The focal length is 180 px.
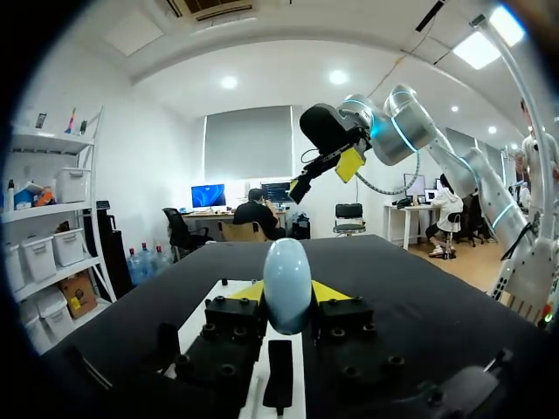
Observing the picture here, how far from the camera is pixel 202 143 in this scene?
9.177ft

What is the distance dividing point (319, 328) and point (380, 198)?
2.934 m

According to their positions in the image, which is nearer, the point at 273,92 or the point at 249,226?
the point at 249,226

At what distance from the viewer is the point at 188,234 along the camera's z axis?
1.889m

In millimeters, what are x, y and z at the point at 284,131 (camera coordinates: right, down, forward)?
(-62, -1295, 2716)

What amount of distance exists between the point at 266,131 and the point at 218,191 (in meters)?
1.212

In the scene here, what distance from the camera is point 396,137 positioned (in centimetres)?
32.9

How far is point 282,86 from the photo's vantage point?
212.6cm

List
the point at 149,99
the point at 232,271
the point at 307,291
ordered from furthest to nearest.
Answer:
1. the point at 149,99
2. the point at 232,271
3. the point at 307,291

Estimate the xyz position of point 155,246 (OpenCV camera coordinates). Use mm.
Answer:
(-1772, 449, 1973)

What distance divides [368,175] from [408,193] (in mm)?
694

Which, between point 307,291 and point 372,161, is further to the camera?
point 372,161

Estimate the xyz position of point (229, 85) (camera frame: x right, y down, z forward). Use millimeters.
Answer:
(-794, -1714, 1954)

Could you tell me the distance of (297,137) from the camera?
271.5cm

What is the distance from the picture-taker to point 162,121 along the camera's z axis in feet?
6.613

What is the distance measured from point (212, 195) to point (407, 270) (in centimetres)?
265.8

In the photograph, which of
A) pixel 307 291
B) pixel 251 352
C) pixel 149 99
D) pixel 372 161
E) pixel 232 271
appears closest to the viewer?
pixel 251 352

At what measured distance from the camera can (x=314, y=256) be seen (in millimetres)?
495

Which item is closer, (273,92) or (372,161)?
(273,92)

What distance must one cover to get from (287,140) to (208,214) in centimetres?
162.9

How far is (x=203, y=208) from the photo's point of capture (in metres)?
2.552

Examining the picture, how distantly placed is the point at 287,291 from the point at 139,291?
0.370 m

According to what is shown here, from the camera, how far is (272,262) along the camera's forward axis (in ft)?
0.333
